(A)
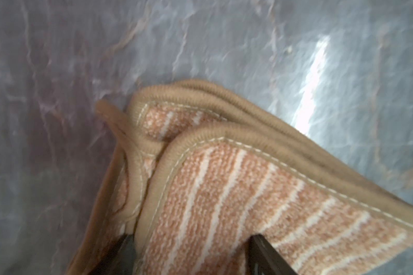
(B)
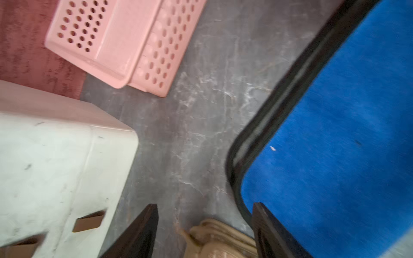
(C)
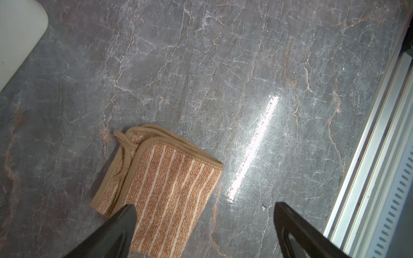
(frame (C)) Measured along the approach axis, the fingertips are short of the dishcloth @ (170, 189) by 71mm.
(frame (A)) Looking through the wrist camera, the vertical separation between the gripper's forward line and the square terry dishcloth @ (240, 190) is 32mm up.
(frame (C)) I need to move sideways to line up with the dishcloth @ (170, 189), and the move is 45mm left.
